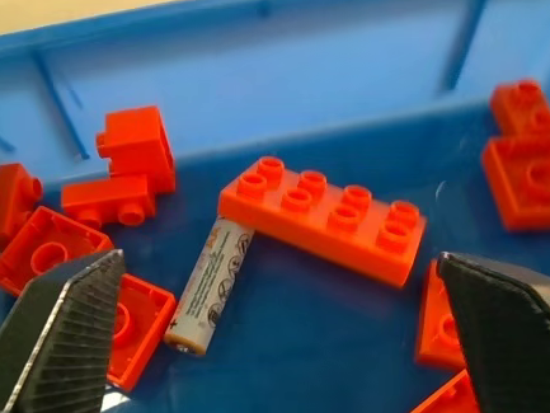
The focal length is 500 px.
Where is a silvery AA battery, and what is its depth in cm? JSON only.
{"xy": [188, 333], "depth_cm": 14.6}
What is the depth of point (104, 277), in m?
0.09
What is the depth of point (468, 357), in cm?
8.9
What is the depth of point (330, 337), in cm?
14.7
